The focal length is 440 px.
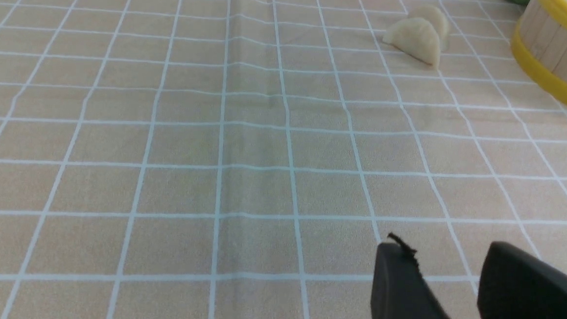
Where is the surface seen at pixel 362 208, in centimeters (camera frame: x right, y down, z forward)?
(5.0, 3.0, 27.8)

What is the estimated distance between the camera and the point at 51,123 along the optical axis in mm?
299

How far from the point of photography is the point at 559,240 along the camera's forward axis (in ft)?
0.913

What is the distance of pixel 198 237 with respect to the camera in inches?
9.78

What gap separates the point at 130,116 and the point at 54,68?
0.087 metres

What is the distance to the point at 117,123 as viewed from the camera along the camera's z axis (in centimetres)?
30.7

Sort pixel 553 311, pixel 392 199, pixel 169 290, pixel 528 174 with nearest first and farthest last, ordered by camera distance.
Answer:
1. pixel 553 311
2. pixel 169 290
3. pixel 392 199
4. pixel 528 174

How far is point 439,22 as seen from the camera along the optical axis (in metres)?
0.434

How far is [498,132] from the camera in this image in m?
0.349

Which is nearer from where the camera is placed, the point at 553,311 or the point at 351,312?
the point at 553,311

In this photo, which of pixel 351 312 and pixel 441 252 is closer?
pixel 351 312

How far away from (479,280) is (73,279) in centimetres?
19.3

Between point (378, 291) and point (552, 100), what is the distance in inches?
14.16

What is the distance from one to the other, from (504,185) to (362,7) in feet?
0.848

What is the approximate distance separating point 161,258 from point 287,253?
0.226ft

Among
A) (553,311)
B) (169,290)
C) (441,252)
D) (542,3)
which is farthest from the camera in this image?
(542,3)

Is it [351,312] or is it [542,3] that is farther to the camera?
[542,3]

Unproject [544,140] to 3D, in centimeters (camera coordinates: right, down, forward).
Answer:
(20.2, -1.4, 34.8)

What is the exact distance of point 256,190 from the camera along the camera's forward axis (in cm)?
27.7

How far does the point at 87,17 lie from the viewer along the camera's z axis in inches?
15.84

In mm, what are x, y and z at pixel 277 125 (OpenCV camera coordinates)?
(-4, -25, 324)

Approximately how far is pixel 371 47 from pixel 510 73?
129 millimetres

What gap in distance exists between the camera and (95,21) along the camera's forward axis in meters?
0.399
